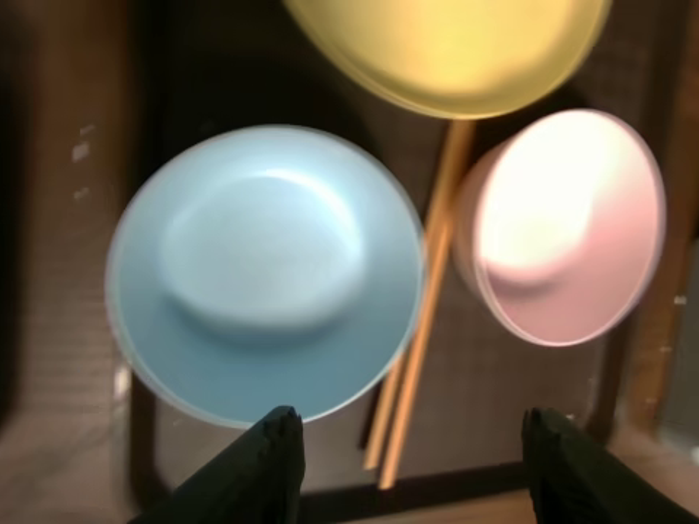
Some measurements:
Q1. According to the camera on the gripper, do we move up or down to point at the yellow plate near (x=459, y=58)?
a: up
b: down
A1. a

Q2. Relative to the hand, does the blue bowl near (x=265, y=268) fall on the left or right?
a: left
b: right
A2. a

Q3. You're trying to reach the yellow plate. Move left or right?
a: left
b: right
A3. b

Q4. Project the fingertip-to-yellow plate vector onto the approach axis: how long is it?
a: 124 mm
b: 81 mm
c: 53 mm
d: 191 mm
A4. d

